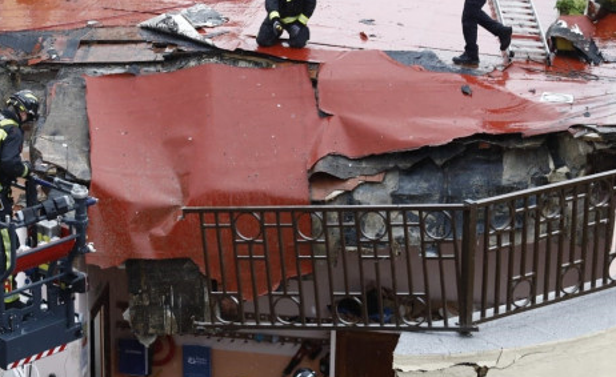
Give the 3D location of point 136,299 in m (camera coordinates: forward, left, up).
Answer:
(13.48, 1.68, -1.09)

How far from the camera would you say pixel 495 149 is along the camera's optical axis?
1298cm

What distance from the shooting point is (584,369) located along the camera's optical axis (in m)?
8.44

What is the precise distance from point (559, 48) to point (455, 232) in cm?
640

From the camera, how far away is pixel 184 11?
616 inches

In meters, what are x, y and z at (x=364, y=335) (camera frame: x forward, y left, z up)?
(15.45, -0.63, -1.64)

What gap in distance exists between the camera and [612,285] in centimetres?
911

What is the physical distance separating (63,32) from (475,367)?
801 cm

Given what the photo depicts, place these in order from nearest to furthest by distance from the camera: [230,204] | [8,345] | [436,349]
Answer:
[436,349] < [8,345] < [230,204]

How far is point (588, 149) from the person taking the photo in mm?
13008

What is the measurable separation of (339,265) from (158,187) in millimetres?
2135

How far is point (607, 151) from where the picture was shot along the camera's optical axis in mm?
12979

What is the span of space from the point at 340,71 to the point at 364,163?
1.36 metres

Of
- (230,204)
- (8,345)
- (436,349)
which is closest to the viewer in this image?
(436,349)

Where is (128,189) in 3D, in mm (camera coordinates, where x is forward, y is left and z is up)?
(12776, 1675, -14)

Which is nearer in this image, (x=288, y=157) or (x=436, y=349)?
(x=436, y=349)

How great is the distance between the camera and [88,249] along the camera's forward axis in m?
10.7

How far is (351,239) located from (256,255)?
37.0 inches

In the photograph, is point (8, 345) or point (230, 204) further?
point (230, 204)

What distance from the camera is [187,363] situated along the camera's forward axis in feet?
52.4

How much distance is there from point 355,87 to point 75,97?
2799 millimetres

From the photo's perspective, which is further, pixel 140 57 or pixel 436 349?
pixel 140 57

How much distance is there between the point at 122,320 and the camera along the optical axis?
15763mm
